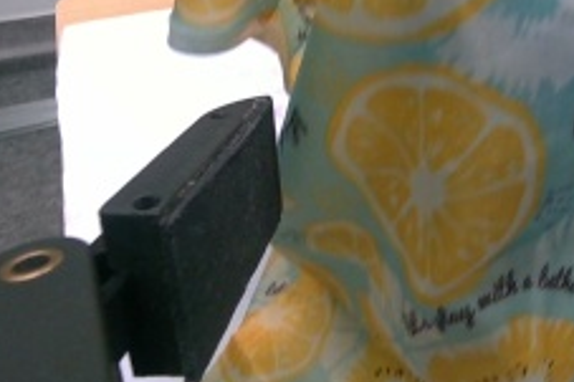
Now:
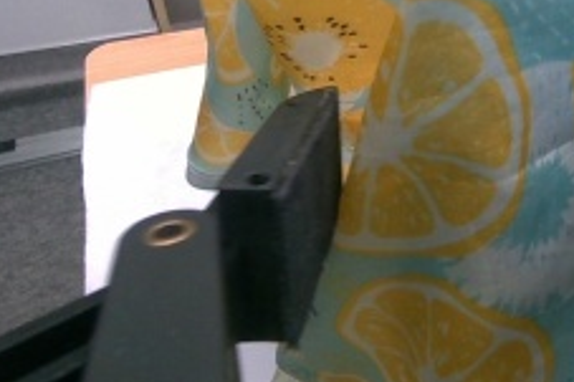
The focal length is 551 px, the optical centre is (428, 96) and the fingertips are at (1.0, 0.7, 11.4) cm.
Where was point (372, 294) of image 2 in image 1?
[364, 96]
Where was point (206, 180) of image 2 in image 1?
[190, 44]
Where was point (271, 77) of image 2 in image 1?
out of view
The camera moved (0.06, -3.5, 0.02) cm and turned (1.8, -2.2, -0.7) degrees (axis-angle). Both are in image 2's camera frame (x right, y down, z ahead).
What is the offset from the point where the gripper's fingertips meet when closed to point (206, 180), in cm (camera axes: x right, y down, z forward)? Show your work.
Match in image 1: (190, 44)
Lens distortion: small
Without the rotation = (190, 44) rotated by (-1.8, 2.2, 0.7) degrees = (216, 59)
Parallax in y = 59 − 180 = -121 px
Pixels from centre = 59 − 96 = -37 px
Depth = (focal length × move down − pixels from centre × move ahead) ÷ parallax = (551 × (-3.5) − (-37) × 0.02) ÷ (-121) = (-1928.5 − (-0.74)) ÷ (-121) = -1927.76 ÷ (-121) = 15.9 cm
Right of the camera = (x − centre x) × depth ÷ focal length = (206 − 428) × 15.9 ÷ 551 = -6.4 cm
Down from the camera = (y − centre y) × depth ÷ focal length = (180 − 96) × 15.9 ÷ 551 = 2.4 cm
From the fingertips = (right, down, depth) − fingertips = (-6.4, 2.4, 15.9) − (1.0, 0.7, 11.4) = (-7.4, 1.7, 4.5) cm
Between the fingers? no
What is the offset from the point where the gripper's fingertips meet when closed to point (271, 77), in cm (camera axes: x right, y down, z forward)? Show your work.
Match in image 1: out of view, so can't triangulate
Depth by eye ≈ 13.6 cm
Right of the camera = (x − centre x) × depth ÷ focal length = (271 − 428) × 13.6 ÷ 551 = -3.9 cm
Down from the camera = (y − centre y) × depth ÷ focal length = (77 − 96) × 13.6 ÷ 551 = -0.5 cm
From the fingertips = (right, down, depth) − fingertips = (-3.9, -0.5, 13.6) − (1.0, 0.7, 11.4) = (-4.9, -1.2, 2.2) cm
Between the fingers? no
